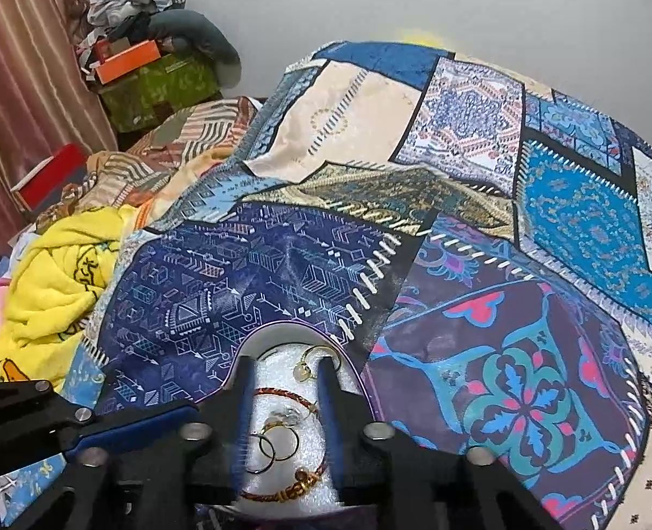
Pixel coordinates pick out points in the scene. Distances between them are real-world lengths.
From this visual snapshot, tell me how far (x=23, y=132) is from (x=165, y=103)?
0.885 m

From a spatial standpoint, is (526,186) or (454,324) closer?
(454,324)

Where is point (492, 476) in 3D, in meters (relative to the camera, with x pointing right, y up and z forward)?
(0.042, -0.049, 0.061)

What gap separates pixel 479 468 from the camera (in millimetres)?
65

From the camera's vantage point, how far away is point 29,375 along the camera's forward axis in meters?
0.271

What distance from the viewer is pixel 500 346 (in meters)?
0.164

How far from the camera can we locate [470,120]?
456mm

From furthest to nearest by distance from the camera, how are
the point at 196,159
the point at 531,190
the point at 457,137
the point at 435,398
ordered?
the point at 196,159 → the point at 457,137 → the point at 531,190 → the point at 435,398

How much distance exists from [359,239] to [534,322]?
124 millimetres

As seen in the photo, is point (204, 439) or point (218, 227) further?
point (218, 227)

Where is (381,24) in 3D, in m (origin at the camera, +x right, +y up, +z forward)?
(0.250, 0.931, 1.038)

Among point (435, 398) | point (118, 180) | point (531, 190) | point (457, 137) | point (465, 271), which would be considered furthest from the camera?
point (118, 180)

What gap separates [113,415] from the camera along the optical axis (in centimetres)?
9.9

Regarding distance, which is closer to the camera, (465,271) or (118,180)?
(465,271)

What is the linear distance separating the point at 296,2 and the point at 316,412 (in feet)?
4.896

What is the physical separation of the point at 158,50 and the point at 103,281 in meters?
1.227

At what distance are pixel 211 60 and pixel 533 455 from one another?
5.879 ft

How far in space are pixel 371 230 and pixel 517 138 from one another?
0.370m

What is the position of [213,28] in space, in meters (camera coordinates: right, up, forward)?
(-0.459, 1.081, 1.166)

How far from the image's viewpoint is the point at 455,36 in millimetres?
958

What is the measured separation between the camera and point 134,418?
0.333ft

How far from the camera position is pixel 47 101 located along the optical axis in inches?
42.33

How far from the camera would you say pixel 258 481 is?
5.00 inches
